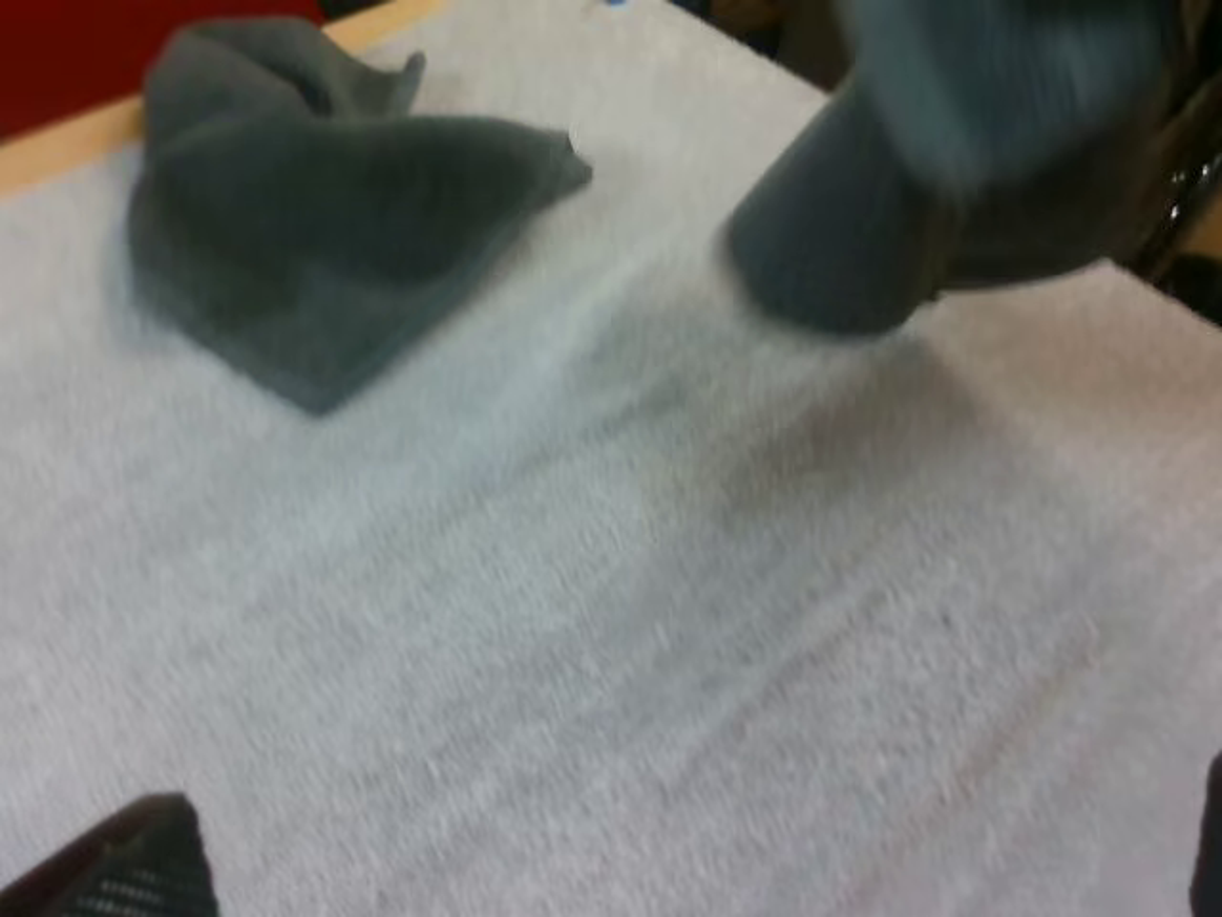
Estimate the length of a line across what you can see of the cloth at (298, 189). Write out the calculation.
Physical size ≈ 17.8 cm
Opposite edges: (146, 96), (469, 293)
Size in the image = √((469 - 146)² + (293 - 96)²) = 378 px
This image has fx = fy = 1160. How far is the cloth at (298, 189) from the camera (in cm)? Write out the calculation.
Depth = focal length × physical size / size in the image = 1160 × 17.8 / 378 = 54.6 cm
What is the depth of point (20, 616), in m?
0.433
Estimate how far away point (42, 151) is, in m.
0.577
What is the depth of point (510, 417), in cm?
52.4
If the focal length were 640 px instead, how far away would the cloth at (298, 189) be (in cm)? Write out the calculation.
Depth = focal length × physical size / size in the image = 640 × 17.8 / 378 = 30.1 cm
